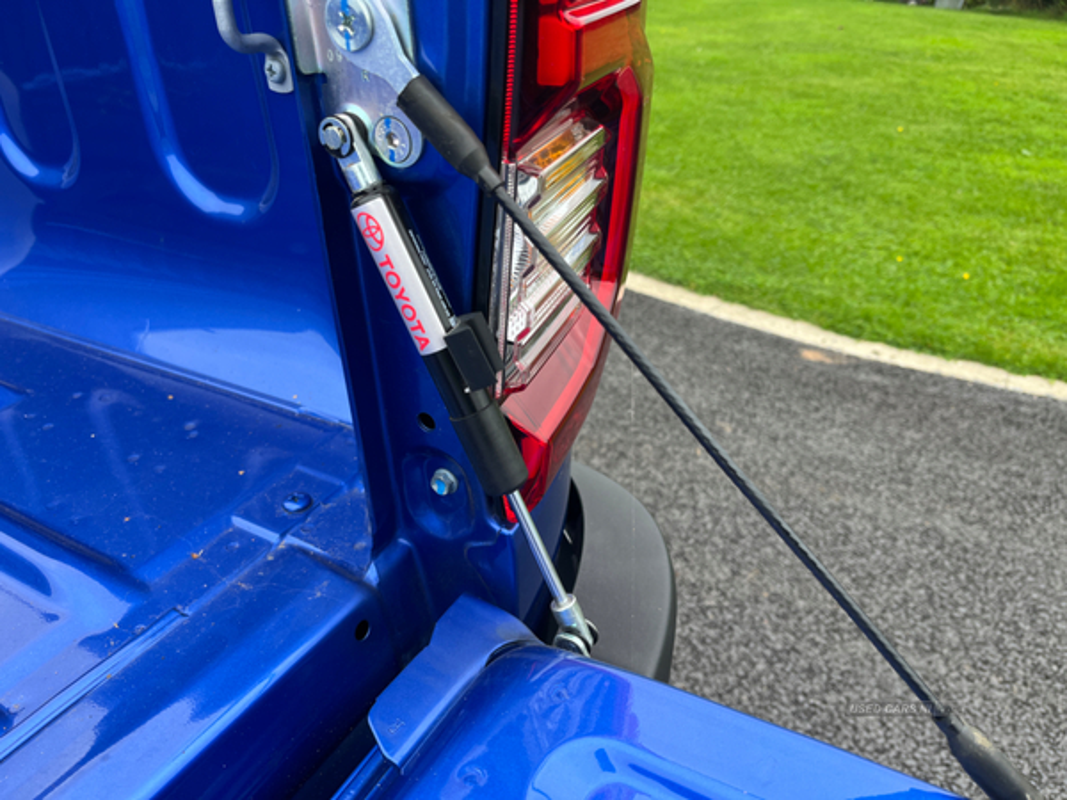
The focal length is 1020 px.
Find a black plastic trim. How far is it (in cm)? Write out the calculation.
Location: (623, 575)
Opposite edges: (593, 470), (653, 678)
Size in the image = sqrt((653 - 593)^2 + (678 - 470)^2) = 216 px
True size: about 16.8 cm
Depth = focal length * true size / size in the image = 1020 * 16.8 / 216 = 79.3 cm
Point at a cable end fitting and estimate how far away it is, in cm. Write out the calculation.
Location: (449, 132)
Opposite edges: (408, 84), (497, 187)
Size in the image = sqrt((497 - 408)^2 + (187 - 84)^2) = 136 px
True size: about 6.7 cm
Depth = focal length * true size / size in the image = 1020 * 6.7 / 136 = 50.2 cm
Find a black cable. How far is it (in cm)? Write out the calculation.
Location: (717, 450)
Opposite edges: (497, 191), (934, 706)
Size in the image = sqrt((934 - 497)^2 + (706 - 191)^2) = 675 px
True size: about 36.8 cm
Depth = focal length * true size / size in the image = 1020 * 36.8 / 675 = 55.6 cm
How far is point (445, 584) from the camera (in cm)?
67.6
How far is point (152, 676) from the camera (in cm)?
55.6
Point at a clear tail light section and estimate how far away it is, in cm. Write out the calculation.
Location: (566, 224)
Opposite edges: (516, 388), (577, 114)
Size in the image = sqrt((577 - 516)^2 + (388 - 114)^2) = 281 px
True size: about 16.6 cm
Depth = focal length * true size / size in the image = 1020 * 16.6 / 281 = 60.3 cm
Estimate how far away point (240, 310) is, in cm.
77.1
